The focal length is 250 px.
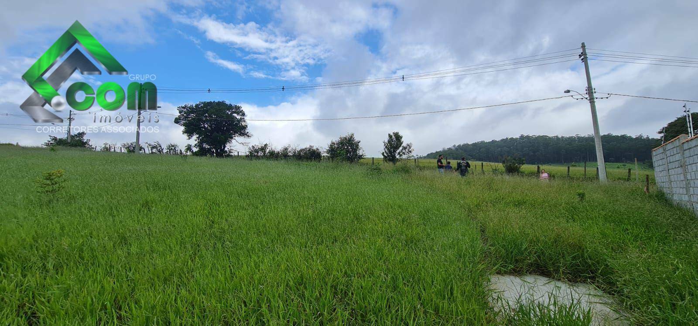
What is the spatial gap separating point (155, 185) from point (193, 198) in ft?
6.29

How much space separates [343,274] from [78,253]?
293cm

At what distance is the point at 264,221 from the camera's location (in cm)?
371

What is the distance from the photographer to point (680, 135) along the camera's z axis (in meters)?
5.23

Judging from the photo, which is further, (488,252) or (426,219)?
(426,219)

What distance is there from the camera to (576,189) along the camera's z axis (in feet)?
24.6

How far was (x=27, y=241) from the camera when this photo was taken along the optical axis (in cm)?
288

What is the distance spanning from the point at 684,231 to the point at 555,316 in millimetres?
3885

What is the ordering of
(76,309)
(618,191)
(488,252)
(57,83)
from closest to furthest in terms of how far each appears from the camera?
(76,309)
(488,252)
(618,191)
(57,83)

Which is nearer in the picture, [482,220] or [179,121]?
[482,220]

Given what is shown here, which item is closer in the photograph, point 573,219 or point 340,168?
point 573,219

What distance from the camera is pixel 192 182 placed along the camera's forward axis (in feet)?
21.6

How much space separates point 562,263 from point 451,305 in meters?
1.99

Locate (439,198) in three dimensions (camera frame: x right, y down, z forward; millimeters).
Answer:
(2202, 864, 6000)

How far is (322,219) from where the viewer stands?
156 inches

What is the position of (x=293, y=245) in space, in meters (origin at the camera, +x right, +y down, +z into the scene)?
(-0.65, 0.98, 2.91)

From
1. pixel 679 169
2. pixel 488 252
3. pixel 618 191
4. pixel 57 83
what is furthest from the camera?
pixel 57 83

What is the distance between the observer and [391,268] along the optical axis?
7.66 feet

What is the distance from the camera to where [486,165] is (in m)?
31.4

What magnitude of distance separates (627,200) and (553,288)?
19.1 feet

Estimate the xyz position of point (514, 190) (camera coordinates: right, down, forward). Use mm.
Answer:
(4663, 789, 6934)

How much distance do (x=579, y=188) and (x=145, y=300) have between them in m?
10.6

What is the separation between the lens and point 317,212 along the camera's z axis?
14.2 ft
